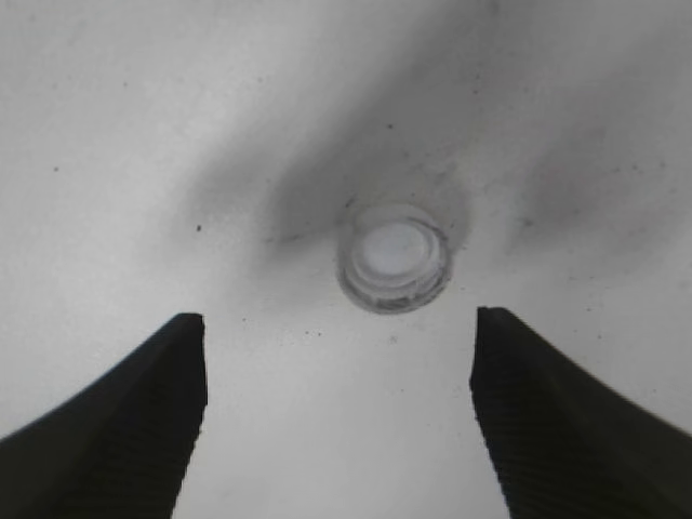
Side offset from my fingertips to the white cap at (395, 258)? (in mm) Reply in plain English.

Relative to the jaws, the side-to-side position of the white cap at (395, 258) is 15 millimetres to the right.

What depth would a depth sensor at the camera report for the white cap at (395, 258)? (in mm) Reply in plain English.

The distance between the lens and the white cap at (395, 258) is 145 millimetres.

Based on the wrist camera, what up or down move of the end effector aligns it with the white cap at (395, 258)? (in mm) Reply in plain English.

Measured in the wrist cam image, the white cap at (395, 258)'s vertical distance from the end effector's aim line is 9 millimetres up.

